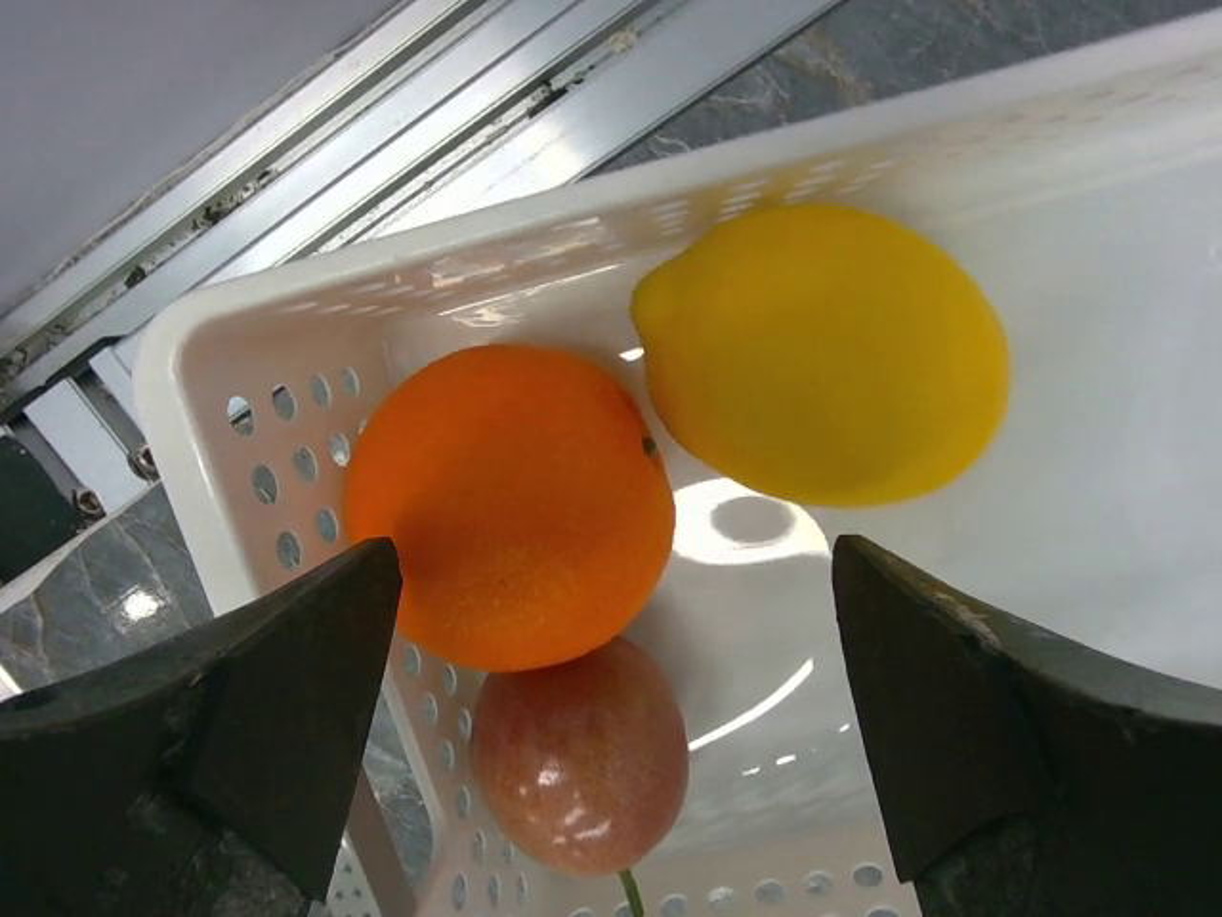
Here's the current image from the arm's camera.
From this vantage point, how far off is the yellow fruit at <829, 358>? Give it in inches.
6.1

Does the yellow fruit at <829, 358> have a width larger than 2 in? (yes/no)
Yes

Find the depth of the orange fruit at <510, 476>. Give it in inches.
6.0

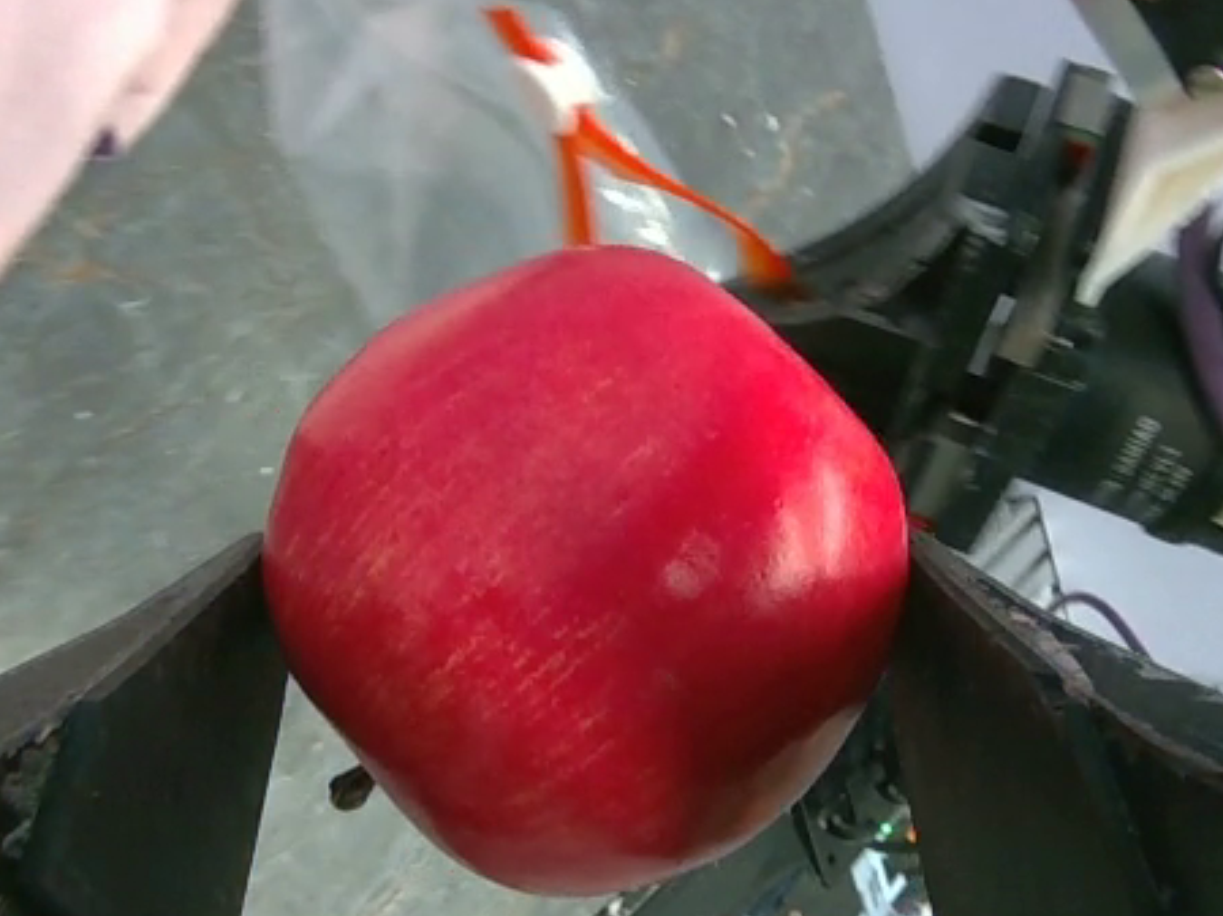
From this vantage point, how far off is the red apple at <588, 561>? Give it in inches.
4.1

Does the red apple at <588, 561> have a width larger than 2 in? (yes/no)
Yes

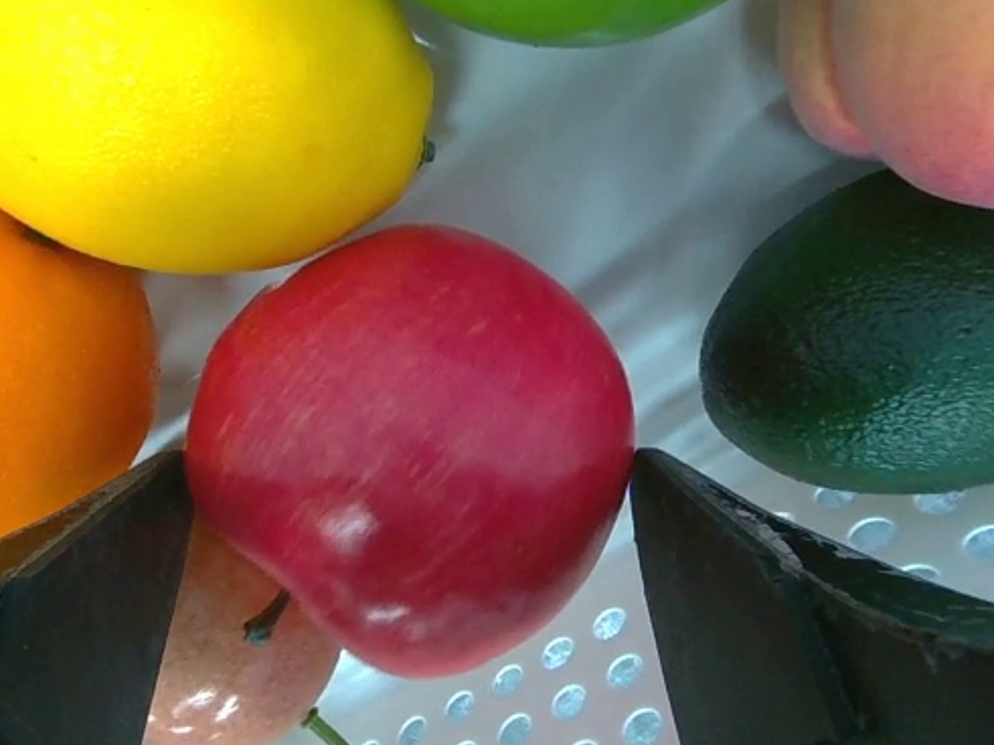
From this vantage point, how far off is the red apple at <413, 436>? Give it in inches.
4.5

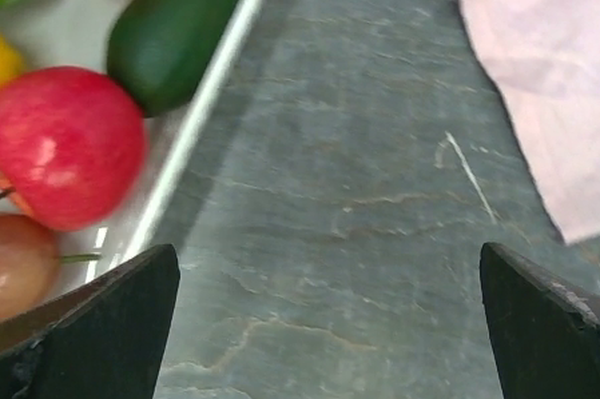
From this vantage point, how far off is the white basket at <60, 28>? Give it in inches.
12.0

